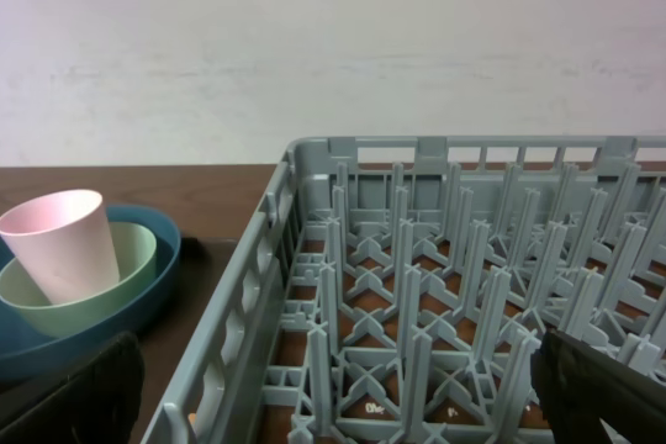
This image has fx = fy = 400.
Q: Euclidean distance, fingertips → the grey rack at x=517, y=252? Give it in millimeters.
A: It measures 313 mm.
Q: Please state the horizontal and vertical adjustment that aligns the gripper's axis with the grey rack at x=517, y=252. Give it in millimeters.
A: Go 165 mm right and 104 mm down.
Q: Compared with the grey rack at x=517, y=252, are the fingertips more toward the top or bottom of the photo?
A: The fingertips are nearer the bottom of the photo than the grey rack at x=517, y=252.
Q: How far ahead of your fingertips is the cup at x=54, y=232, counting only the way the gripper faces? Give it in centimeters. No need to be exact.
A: The cup at x=54, y=232: 19 cm.
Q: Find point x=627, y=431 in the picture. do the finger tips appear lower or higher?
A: The finger tips are higher in the picture.
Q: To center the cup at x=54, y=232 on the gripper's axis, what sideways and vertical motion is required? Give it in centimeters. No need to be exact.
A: You'd move 20 cm left and 6 cm down.
